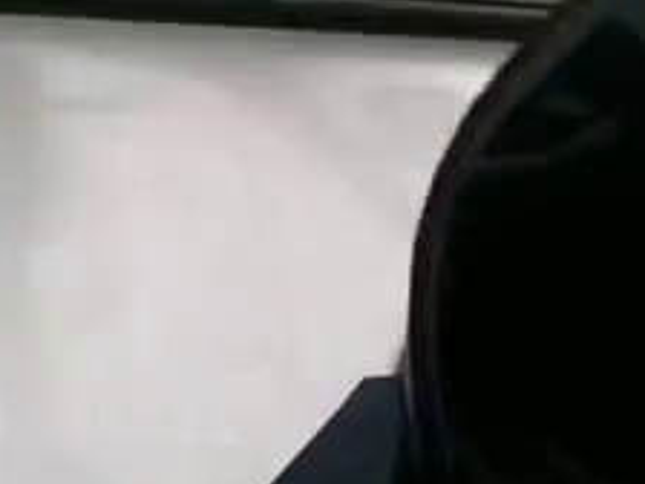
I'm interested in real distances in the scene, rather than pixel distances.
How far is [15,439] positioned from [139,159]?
0.141 meters

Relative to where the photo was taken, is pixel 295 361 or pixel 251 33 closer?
pixel 295 361

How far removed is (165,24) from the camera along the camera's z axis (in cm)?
46.5

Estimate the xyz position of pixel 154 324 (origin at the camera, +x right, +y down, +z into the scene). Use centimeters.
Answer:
(-6.1, 3.0, 33.9)

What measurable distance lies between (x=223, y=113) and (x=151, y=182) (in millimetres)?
57

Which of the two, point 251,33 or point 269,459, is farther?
point 251,33

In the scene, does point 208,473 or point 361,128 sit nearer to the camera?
point 208,473

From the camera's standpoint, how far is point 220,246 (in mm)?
371

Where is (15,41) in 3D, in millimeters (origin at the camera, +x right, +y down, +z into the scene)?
(-142, -92, 434)

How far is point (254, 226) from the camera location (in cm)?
38.2

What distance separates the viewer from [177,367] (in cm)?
32.8

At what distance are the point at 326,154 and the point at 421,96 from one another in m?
0.070

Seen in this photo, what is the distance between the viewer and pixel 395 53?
0.483 m

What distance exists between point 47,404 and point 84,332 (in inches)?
1.27

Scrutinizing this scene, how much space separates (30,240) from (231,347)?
3.50 inches

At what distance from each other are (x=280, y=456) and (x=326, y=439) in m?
0.231

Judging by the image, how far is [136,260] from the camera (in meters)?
0.357

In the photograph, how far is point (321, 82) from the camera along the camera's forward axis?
45.6cm

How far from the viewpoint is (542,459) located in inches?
3.22

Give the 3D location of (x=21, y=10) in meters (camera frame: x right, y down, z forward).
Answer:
(-0.143, -0.110, 0.447)

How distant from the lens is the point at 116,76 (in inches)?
16.96
